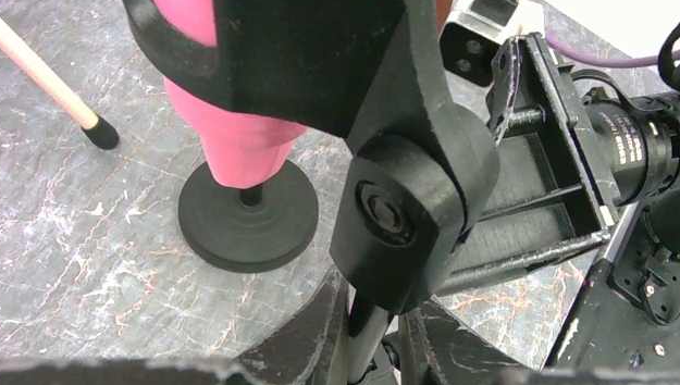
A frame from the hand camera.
Could you check which is nearer to the camera, point <558, 226> or point <582, 355>?
A: point <582, 355>
B: point <558, 226>
B

Depth of point <11, 202> from the viewer?
A: 254 mm
B: 365 mm
C: 526 mm
B

How far away does point <486, 332> sit from the point where this was shot?
A: 826 mm
B: 370 mm
C: 552 mm
B

Estimate depth: point <13, 224>.
A: 131 mm
B: 216 mm
C: 357 mm
C

So how far away from us is point <459, 375> in this picture?
A: 103 mm
B: 165 mm
C: 65 mm
D: 262 mm
C

What is the distance between the camera and point <150, 153>?
A: 285 mm
B: 407 mm
B

